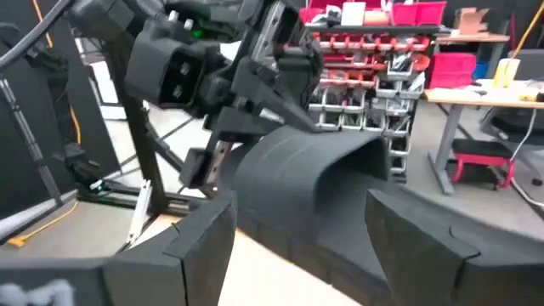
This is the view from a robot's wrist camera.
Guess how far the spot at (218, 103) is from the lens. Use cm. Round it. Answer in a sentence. The range from the camera to the spot at (218, 103) is 23 centimeters.
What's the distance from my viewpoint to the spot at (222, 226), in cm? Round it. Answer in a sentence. In camera coordinates, the spot at (222, 226) has a depth of 8 centimeters.
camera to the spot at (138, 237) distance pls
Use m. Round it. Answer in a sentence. The camera is separated from the spot at (138, 237) by 0.66 meters.
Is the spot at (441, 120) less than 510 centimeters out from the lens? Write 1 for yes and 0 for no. 1
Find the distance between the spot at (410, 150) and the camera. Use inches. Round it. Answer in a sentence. Looking through the camera, the spot at (410, 150) is about 114 inches away.
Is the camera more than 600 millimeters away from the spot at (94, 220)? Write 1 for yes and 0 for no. 1
